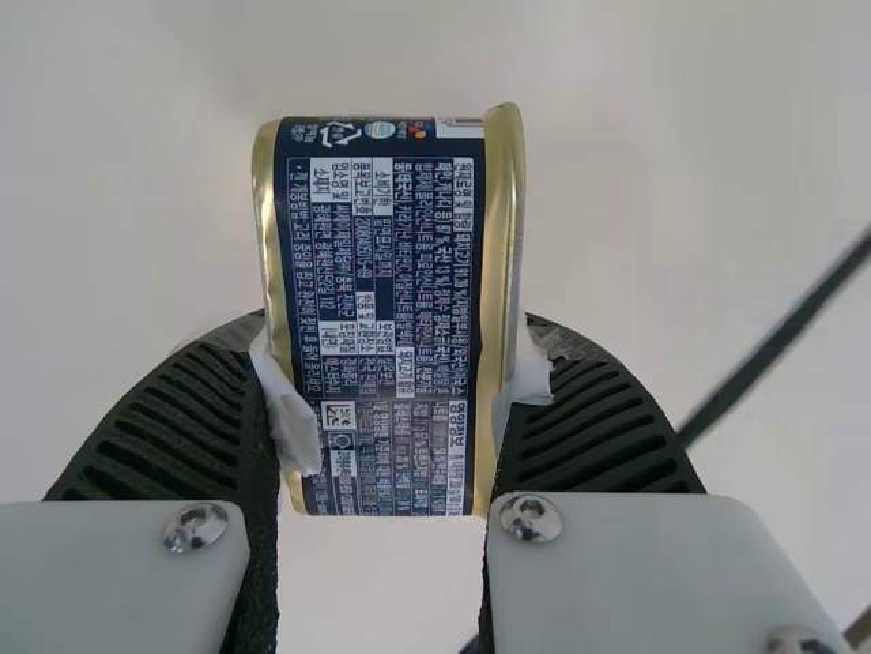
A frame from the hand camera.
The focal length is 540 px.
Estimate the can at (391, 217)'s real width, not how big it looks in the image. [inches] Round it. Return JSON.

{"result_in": 2}

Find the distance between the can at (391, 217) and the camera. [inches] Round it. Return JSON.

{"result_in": 4}

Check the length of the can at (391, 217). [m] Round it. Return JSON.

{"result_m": 0.08}

